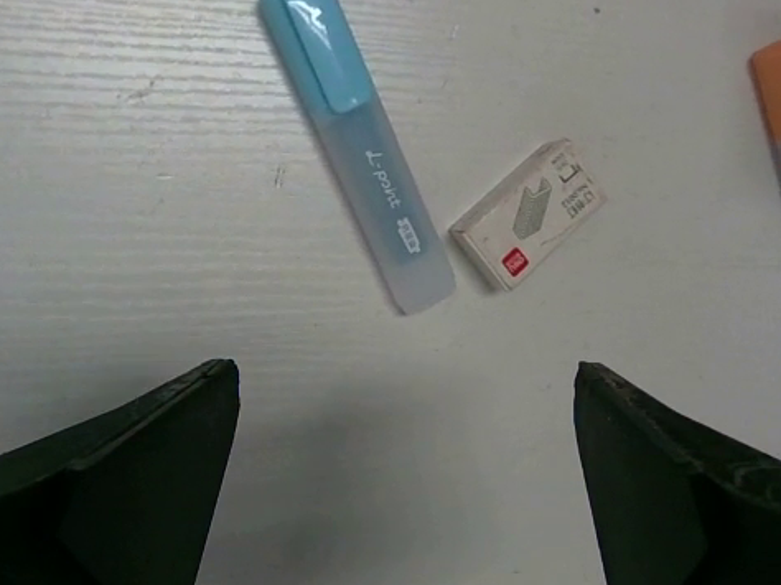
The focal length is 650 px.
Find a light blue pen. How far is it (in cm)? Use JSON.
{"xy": [300, 9], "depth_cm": 19.9}
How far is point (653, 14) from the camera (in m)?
0.263
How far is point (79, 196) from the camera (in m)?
0.197
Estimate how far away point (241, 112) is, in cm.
21.0
